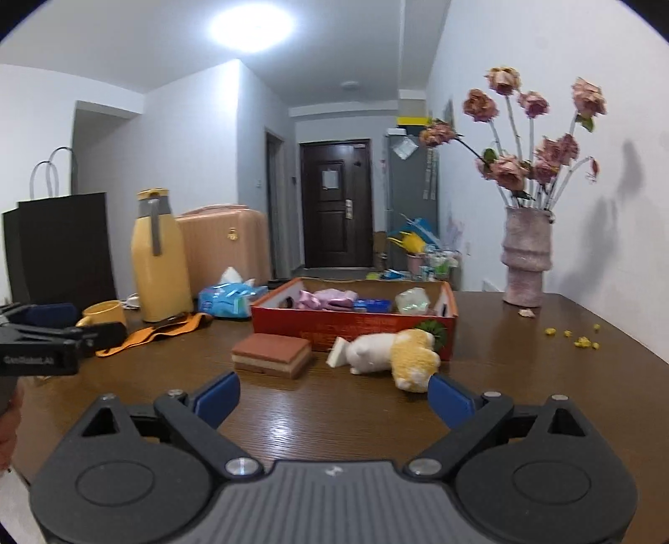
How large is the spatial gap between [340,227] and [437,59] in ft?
10.114

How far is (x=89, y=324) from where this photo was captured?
1.523 ft

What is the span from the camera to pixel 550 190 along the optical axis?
0.535m

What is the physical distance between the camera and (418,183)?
2.943m

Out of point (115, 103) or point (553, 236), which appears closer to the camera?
point (553, 236)

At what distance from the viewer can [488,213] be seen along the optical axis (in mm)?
1493

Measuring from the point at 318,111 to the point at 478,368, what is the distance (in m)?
4.807

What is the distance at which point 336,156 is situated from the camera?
456.2 cm

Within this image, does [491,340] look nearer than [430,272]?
Yes

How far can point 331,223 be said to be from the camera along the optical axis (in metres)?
4.871

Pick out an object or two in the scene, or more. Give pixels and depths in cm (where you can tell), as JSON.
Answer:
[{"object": "small white wedge", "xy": [338, 352], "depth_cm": 43.4}, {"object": "white-and-yellow plush toy", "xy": [393, 354], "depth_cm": 38.2}, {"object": "black paper bag", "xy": [63, 247]}]

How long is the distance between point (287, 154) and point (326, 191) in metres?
0.894

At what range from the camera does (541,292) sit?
637 mm

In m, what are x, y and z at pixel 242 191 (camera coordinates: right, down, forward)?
(-0.936, -1.107, 2.884)

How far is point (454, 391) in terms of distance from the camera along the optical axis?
0.108 m

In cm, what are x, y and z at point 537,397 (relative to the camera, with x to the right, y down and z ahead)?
(25.1, 11.9, 31.6)

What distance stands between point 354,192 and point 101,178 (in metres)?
3.741

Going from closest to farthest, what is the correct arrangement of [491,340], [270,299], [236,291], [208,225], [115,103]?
[491,340] < [270,299] < [236,291] < [208,225] < [115,103]
